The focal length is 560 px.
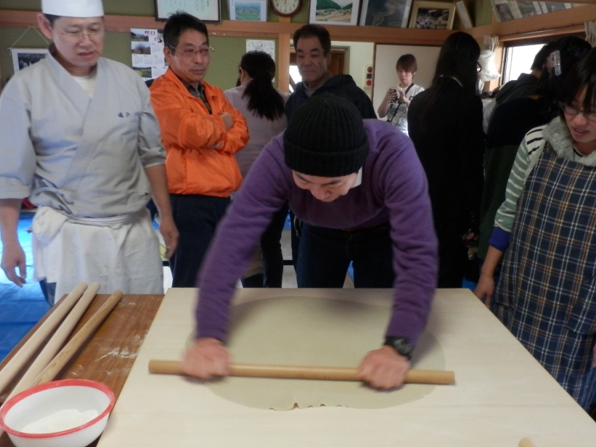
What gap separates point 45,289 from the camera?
5.57 feet

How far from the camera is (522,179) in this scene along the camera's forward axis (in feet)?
4.87

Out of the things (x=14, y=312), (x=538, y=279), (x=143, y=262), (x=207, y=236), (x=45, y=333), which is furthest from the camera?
(x=14, y=312)

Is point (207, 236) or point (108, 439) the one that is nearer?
point (108, 439)

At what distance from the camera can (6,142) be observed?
147 cm

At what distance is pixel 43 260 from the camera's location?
163 cm

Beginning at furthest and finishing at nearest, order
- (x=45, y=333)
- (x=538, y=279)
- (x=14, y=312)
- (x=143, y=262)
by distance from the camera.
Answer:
(x=14, y=312) → (x=143, y=262) → (x=538, y=279) → (x=45, y=333)

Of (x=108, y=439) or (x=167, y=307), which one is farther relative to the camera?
(x=167, y=307)

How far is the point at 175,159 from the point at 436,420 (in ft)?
4.62

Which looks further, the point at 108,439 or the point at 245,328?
the point at 245,328

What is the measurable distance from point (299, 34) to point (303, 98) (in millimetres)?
238

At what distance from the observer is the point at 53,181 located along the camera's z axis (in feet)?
5.13

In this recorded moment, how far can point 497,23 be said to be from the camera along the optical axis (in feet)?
13.5

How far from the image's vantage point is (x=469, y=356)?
1.07 metres

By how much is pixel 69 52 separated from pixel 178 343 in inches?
33.2

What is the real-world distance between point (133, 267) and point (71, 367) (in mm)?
677

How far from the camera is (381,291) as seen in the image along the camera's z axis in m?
1.41

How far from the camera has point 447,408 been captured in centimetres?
89

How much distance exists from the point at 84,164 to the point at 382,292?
2.85ft

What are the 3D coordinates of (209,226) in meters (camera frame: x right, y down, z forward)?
(-0.32, 0.01, 2.07)

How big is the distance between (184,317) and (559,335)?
94 cm

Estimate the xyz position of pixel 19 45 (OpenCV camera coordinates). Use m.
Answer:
(-2.38, -1.51, 5.03)

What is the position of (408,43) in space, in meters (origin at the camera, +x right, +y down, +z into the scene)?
(0.98, -1.59, 5.06)
